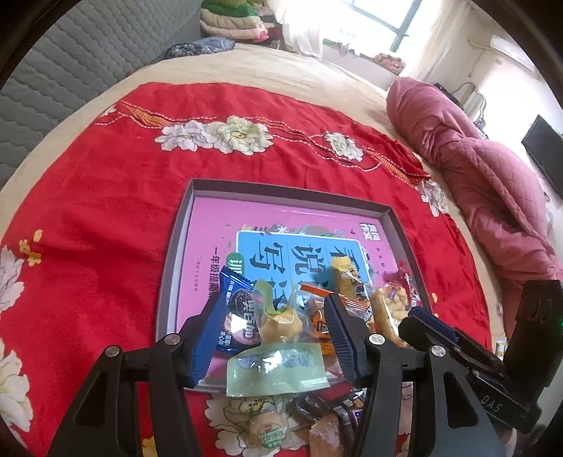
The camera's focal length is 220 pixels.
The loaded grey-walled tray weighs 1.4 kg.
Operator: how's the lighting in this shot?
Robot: Bright, with daylight from behind
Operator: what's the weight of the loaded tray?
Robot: 1.4 kg
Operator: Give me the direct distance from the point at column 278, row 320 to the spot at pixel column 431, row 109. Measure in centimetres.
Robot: 76 centimetres
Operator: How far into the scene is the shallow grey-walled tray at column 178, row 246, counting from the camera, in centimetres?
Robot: 20 centimetres
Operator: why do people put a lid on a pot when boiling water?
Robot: The lid traps heat and steam, so the water boils sooner.
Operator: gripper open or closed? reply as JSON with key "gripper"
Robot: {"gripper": "open"}
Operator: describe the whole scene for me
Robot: A shallow grey-walled tray full of packaged snacks sits on a red flowered cloth spread over a bed. A few more small items lie on the cloth in front of it, and black gripper fingers reach in from the bottom. Behind are a padded grey headboard, a pile of folded fabrics, a bright window and a bunched pink blanket.
